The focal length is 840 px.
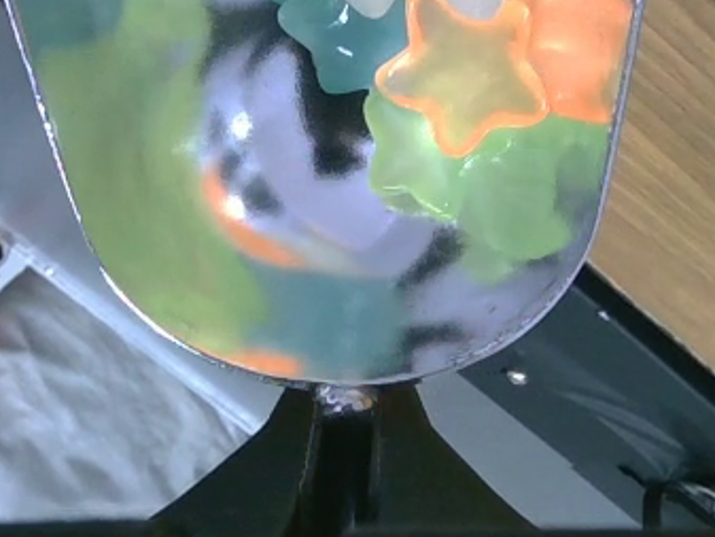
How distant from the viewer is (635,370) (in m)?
0.323

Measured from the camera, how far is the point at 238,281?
0.098 metres

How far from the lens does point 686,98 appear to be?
8.07 inches

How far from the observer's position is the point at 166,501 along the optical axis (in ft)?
2.834

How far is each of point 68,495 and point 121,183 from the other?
0.849 meters

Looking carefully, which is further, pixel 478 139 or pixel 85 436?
pixel 85 436

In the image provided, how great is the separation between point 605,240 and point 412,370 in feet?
0.594

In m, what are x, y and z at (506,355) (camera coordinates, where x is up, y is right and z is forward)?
(-0.039, 0.066, 0.371)

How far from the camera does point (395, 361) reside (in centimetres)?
10.4

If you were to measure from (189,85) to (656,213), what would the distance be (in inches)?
7.43

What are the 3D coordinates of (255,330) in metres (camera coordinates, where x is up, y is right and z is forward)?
(-0.007, -0.012, 0.100)

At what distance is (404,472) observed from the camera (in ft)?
0.297

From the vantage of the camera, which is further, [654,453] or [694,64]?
[654,453]

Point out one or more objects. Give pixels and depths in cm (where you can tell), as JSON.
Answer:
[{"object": "bowl candies", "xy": [463, 66]}, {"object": "metal scoop", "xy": [136, 66], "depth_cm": 8.7}]

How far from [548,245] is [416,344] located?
0.067ft

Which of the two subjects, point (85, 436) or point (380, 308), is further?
point (85, 436)

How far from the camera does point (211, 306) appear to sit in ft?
0.326

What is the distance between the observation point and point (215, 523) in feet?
0.250
